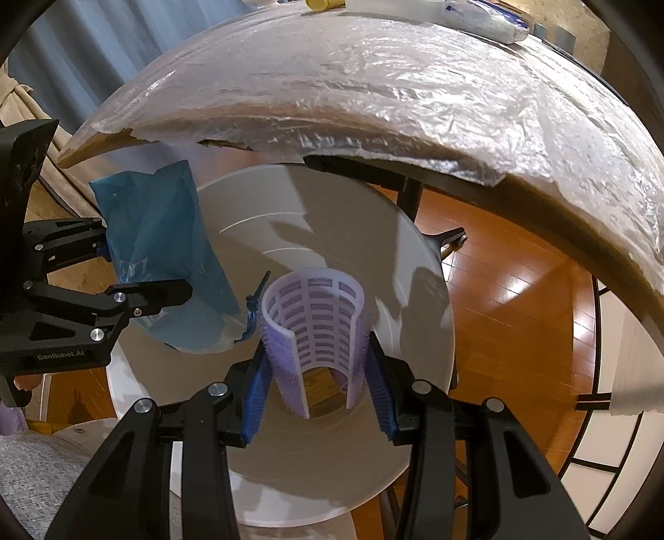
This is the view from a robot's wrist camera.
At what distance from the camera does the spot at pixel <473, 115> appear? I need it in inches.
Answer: 2.1 inches
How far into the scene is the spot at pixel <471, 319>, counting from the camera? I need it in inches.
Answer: 32.8 inches
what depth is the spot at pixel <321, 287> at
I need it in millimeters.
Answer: 109 millimeters
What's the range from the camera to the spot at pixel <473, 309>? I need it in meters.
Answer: 0.844 meters
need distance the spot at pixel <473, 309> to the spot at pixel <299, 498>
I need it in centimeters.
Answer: 93.3 centimeters
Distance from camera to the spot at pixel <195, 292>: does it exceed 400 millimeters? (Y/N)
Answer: N
